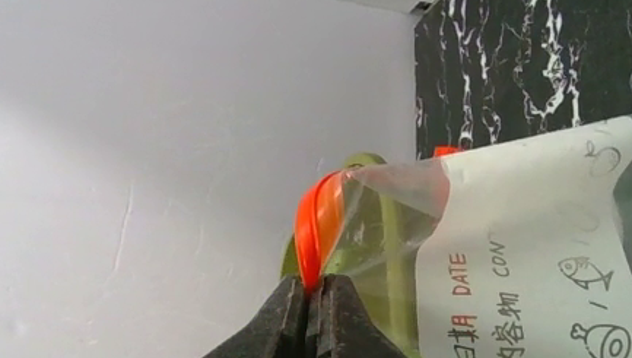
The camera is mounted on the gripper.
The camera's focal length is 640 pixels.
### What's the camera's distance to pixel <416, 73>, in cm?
78.6

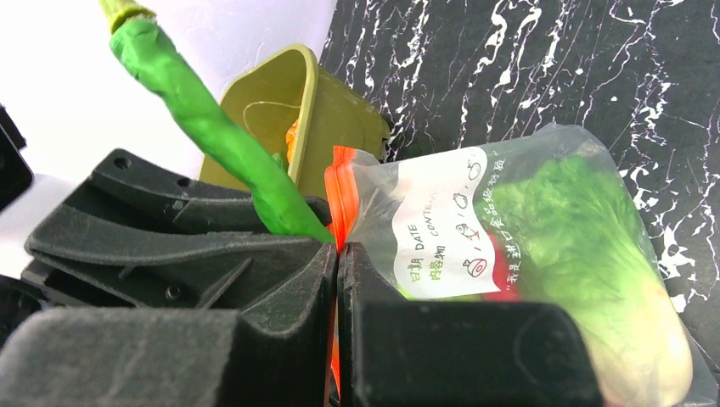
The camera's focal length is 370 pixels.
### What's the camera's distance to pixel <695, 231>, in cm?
27.5

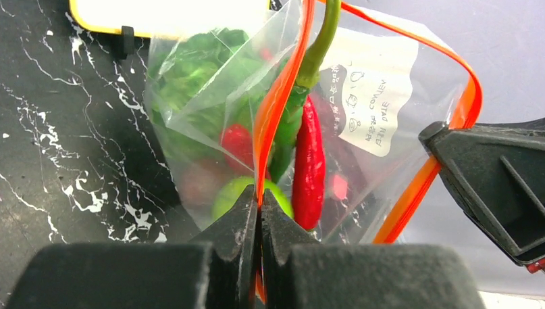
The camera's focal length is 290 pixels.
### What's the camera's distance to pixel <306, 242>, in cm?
7.9

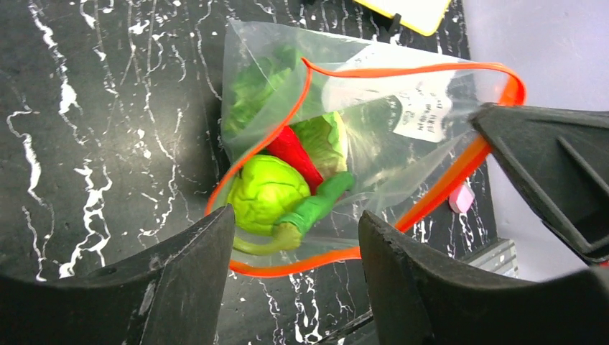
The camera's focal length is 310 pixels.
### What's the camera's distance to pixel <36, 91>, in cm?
27.3

